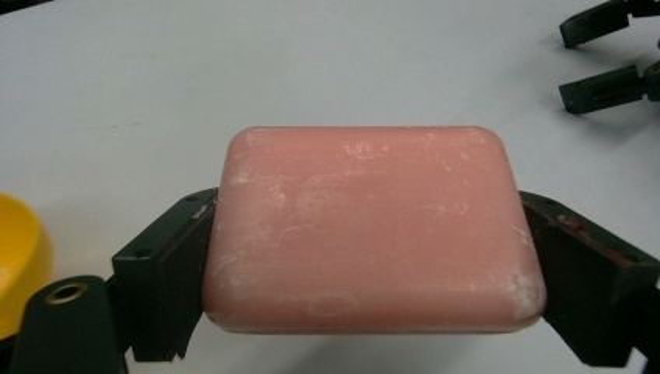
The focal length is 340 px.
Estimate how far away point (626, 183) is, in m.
0.202
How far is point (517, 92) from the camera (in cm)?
24.4
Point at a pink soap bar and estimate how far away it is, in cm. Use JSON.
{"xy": [372, 237], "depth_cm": 7.3}
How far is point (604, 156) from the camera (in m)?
0.214
